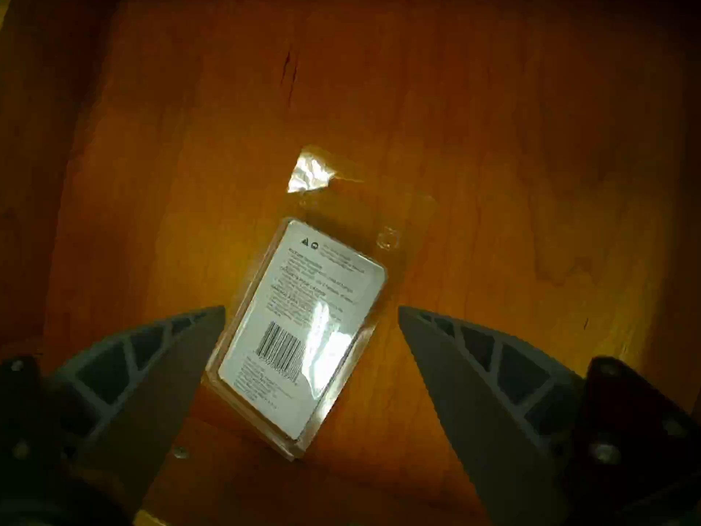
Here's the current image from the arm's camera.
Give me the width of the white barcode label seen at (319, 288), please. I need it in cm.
Probably around 6 centimeters.

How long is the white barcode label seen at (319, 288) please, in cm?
Approximately 10 centimeters.

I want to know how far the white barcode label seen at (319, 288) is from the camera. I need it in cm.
The camera is 17 centimeters from the white barcode label seen at (319, 288).

